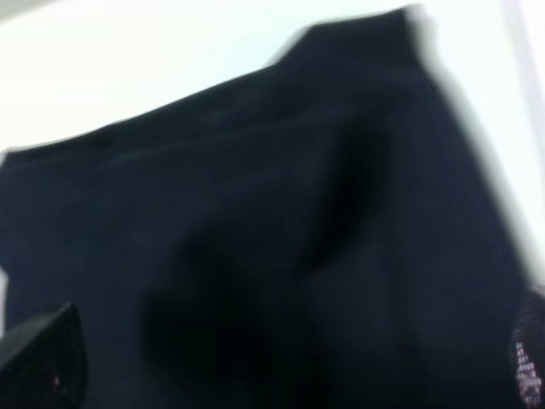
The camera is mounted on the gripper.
Depth of the spot at (53, 91) from the viewer, in cm? Answer in JSON.
Answer:
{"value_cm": 23.7}
How far is the spot at (468, 218) from where the picture was taken, in cm? Answer in JSON.
Answer:
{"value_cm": 18.9}
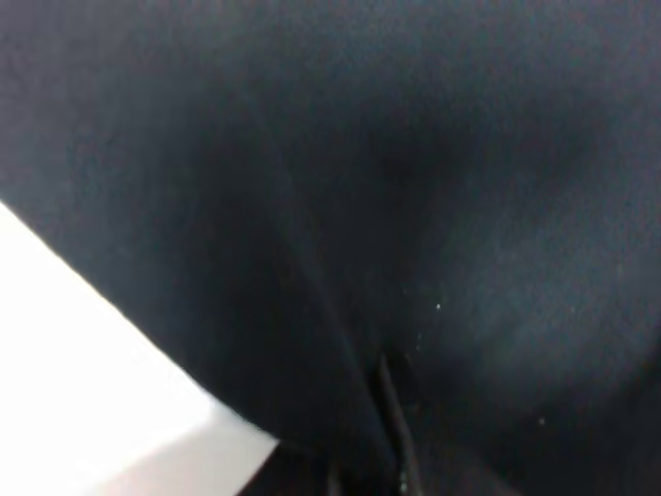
Depth of the spot at (50, 297) from the viewer, in cm? Answer in JSON.
Answer:
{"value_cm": 10.4}
How far is the spot at (27, 395) from where the picture was taken, in cm? Answer in JSON.
Answer:
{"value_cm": 10.4}
